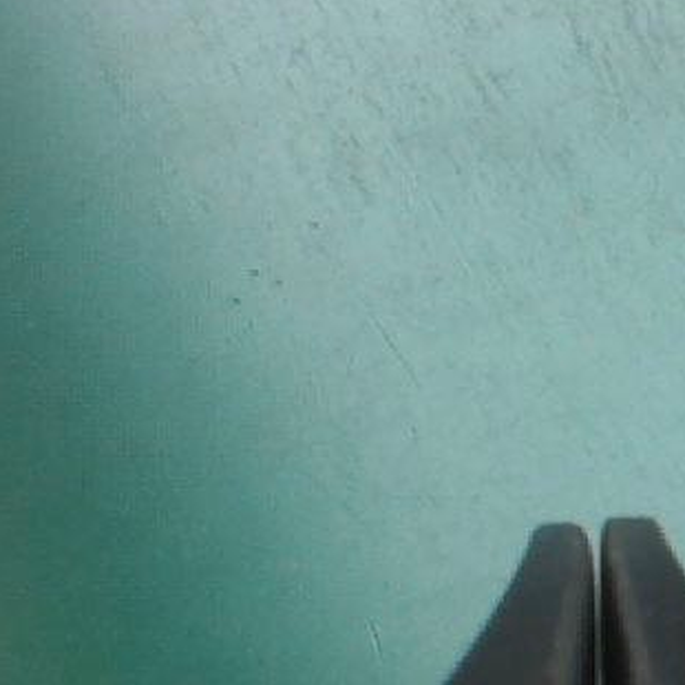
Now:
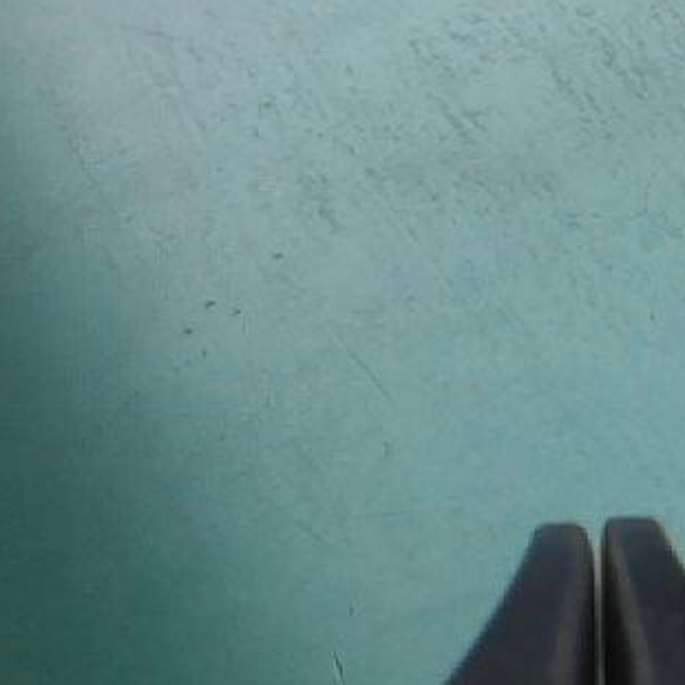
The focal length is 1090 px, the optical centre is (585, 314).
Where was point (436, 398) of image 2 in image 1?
[458, 386]
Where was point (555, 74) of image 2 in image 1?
[576, 34]
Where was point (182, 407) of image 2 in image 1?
[233, 380]
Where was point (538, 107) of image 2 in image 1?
[558, 73]
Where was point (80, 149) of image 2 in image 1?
[120, 90]
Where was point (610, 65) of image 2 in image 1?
[630, 27]
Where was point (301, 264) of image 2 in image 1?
[335, 236]
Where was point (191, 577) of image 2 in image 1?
[249, 545]
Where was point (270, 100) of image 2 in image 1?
[300, 46]
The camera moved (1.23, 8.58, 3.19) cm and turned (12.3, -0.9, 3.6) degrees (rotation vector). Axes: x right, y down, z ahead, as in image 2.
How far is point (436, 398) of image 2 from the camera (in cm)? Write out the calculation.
Match in image 1: (458, 386)
Lens distortion: small
Without the rotation = (458, 386) rotated by (-12.3, 0.9, -3.6) degrees = (483, 635)
Disparity in y = 635 - 398 = 237 px
Pixels from centre = 635 - 314 = 321 px
Depth = (focal length · move down - pixels from centre · move ahead) / disparity = (1090 · 8.58 - 321 · 3.19) / 237 = (9352.2 - 1023.99) / 237 = 8328.21 / 237 = 35.1 cm
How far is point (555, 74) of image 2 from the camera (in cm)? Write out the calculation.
Match in image 1: (576, 34)
Lens distortion: small
Without the rotation = (576, 34) rotated by (-12.3, 0.9, -3.6) degrees = (583, 274)
Disparity in y = 274 - 74 = 200 px
Pixels from centre = 274 - 314 = -40 px
Depth = (focal length · move down - pixels from centre · move ahead) / disparity = (1090 · 8.58 - (-40) · 3.19) / 200 = (9352.2 - (-127.6)) / 200 = 9479.8 / 200 = 47.4 cm
